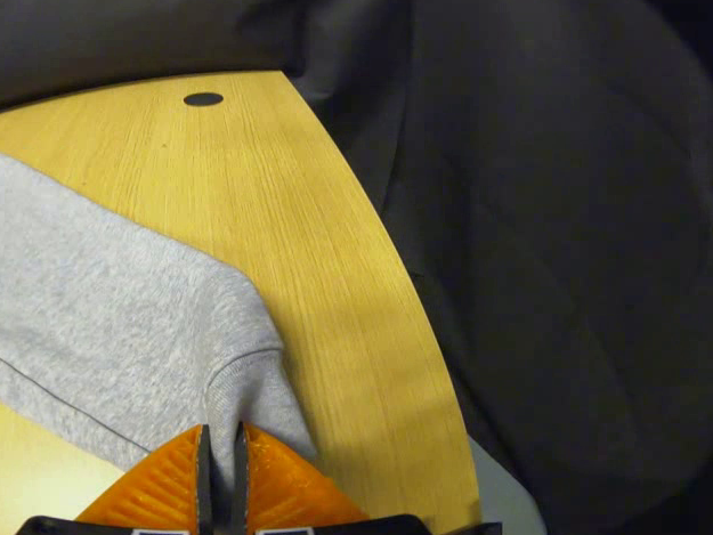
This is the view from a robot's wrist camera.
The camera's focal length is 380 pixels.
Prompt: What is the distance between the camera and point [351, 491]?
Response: 6.6 in or so.

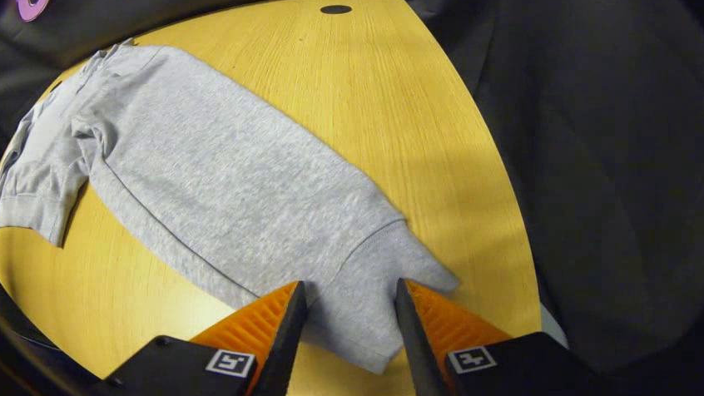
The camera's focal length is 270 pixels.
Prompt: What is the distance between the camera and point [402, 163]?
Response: 7.9 in or so.

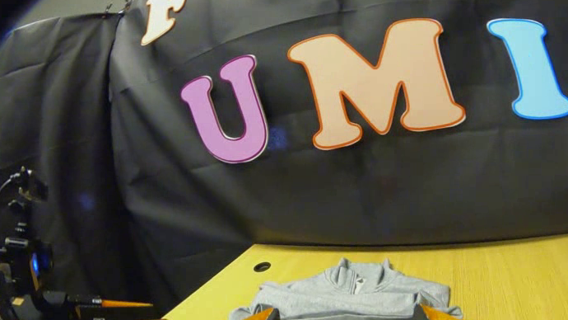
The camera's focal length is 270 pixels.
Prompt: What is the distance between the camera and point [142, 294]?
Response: 32.7 in or so.

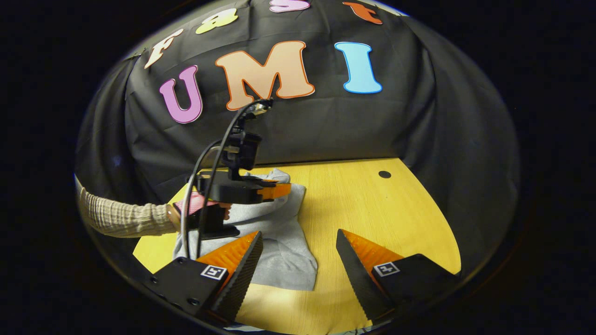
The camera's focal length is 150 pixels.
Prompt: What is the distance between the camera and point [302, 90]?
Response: 20.1 in or so.

